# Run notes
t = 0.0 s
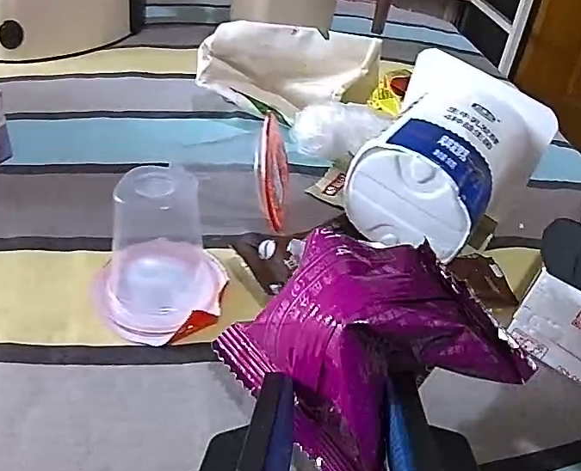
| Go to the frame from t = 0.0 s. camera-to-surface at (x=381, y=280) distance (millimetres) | 112 |
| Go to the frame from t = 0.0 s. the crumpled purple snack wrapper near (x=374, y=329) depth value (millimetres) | 104 |
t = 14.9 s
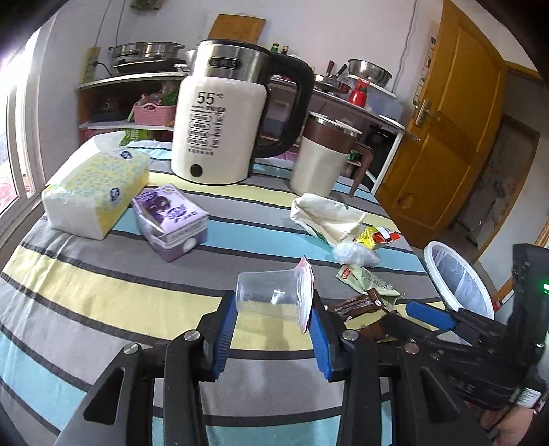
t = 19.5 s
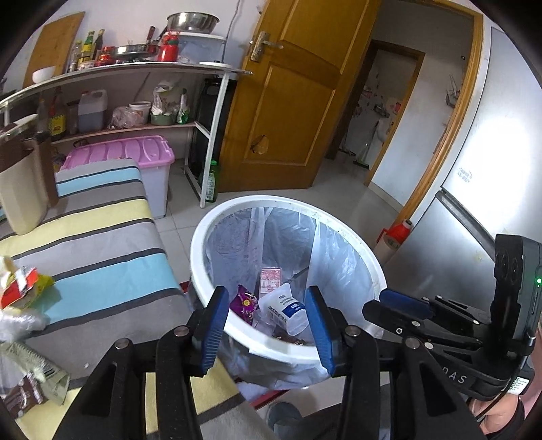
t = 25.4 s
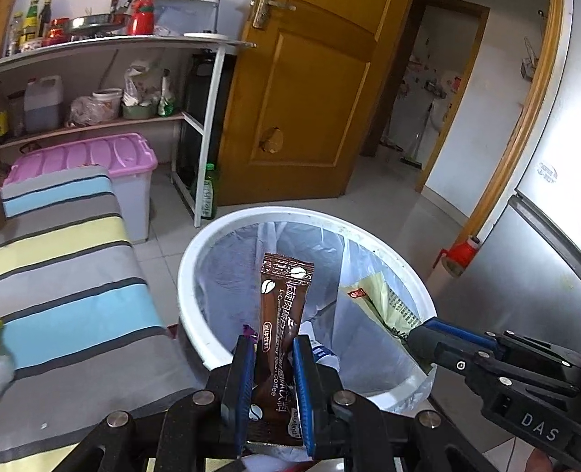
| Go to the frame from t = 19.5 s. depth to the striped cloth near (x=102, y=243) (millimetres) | 167 |
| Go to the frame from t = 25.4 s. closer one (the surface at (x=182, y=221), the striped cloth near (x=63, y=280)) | striped cloth near (x=63, y=280) |
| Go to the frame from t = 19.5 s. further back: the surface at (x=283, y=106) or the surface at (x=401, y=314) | surface at (x=283, y=106) |
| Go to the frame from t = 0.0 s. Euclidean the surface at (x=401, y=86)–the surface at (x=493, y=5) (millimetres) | 1110 |
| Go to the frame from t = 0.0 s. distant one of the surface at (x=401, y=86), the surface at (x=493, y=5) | surface at (x=493, y=5) |
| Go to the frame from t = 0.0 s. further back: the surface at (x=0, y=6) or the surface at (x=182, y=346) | surface at (x=0, y=6) |
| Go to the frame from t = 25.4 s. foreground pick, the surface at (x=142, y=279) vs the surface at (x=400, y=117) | surface at (x=142, y=279) |
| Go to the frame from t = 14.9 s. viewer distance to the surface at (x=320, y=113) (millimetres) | 1157 |
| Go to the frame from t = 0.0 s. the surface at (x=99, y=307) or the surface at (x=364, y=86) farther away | surface at (x=364, y=86) |
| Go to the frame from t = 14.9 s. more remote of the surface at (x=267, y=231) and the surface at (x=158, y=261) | surface at (x=267, y=231) |
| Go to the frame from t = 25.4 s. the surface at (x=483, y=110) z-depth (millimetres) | 1722 |
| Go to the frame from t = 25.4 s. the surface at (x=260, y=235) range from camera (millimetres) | 324 |
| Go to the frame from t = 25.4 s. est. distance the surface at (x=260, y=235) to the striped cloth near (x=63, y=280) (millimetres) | 215 |
